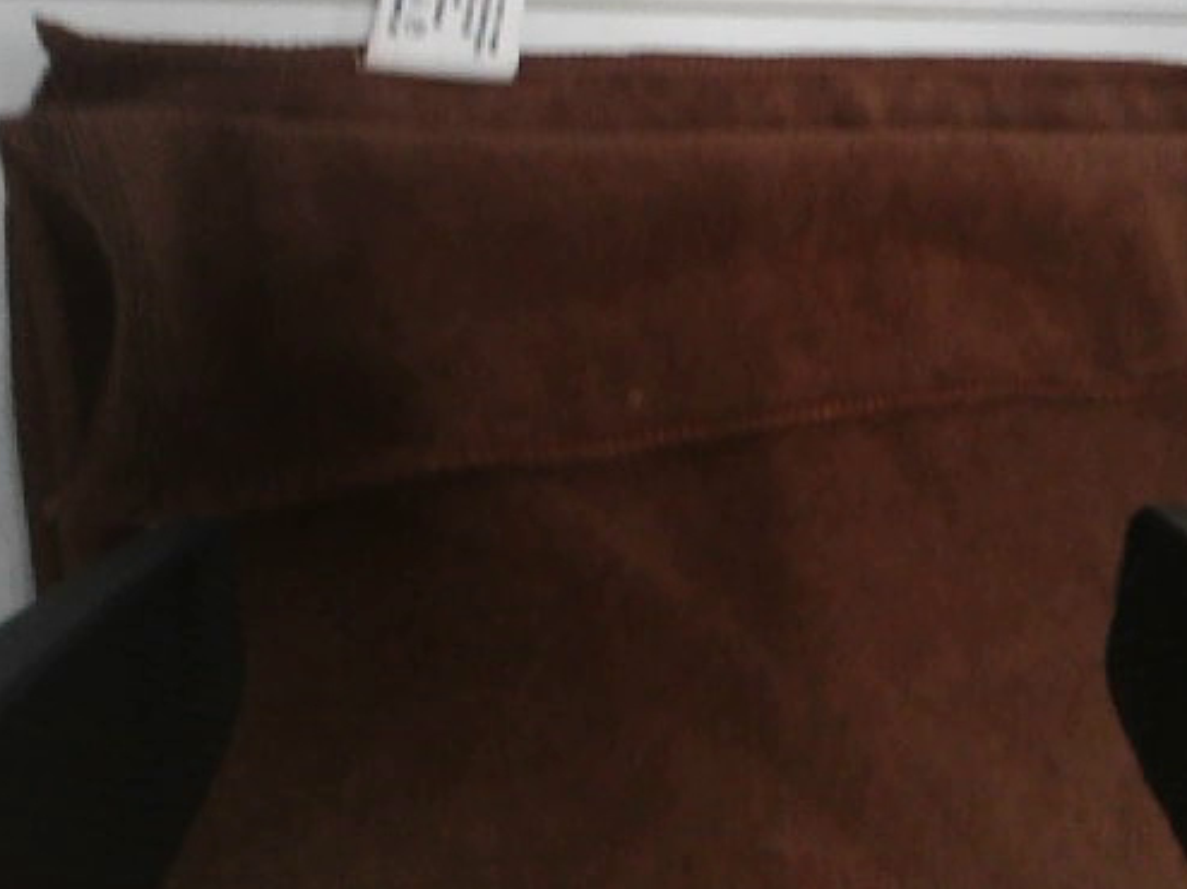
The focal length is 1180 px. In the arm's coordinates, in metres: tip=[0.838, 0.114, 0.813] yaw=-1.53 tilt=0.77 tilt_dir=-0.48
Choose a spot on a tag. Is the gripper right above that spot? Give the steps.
Tag: pixel (445, 1)
Going straight down, the gripper lands at: (444, 607)
Offset right in the picture ≈ -0.007 m
Offset up in the picture ≈ 0.107 m
Picture right, in the arm's axes = (cos(yaw), sin(yaw)) = (cos(-1.53), sin(-1.53)) = (0.041, -0.999)
Picture up, in the arm's axes = (-sin(yaw), cos(yaw)) = (0.999, 0.041)
Move = offset right × picture right + offset up × picture up = -0.007 × (0.041, -0.999) + 0.107 × (0.999, 0.041) = (0.107, 0.011) m
Target = tip + move = (0.838, 0.114) + (0.107, 0.011) = (0.945, 0.125) m
Length of the move = √(0.107² + 0.011²) = 0.108 m
Lined up (within 0.02 m)? 0.108 ≥ 0.02, so no
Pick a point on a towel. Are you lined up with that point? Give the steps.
Towel: pixel (707, 484)
Going straight down, the gripper lands at: (444, 607)
Offset right in the picture ≈ 0.048 m
Offset up in the picture ≈ 0.023 m
Picture right, in the arm's axes = (cos(yaw), sin(yaw)) = (cos(-1.53), sin(-1.53)) = (0.041, -0.999)
Picture up, in the arm's axes = (-sin(yaw), cos(yaw)) = (0.999, 0.041)
Move = offset right × picture right + offset up × picture up = 0.048 × (0.041, -0.999) + 0.023 × (0.999, 0.041) = (0.025, -0.047) m
Target = tip + move = (0.838, 0.114) + (0.025, -0.047) = (0.863, 0.067) m
Length of the move = √(0.025² + (-0.047)²) = 0.053 m
Lined up (within 0.02 m)? 0.053 ≥ 0.02, so no
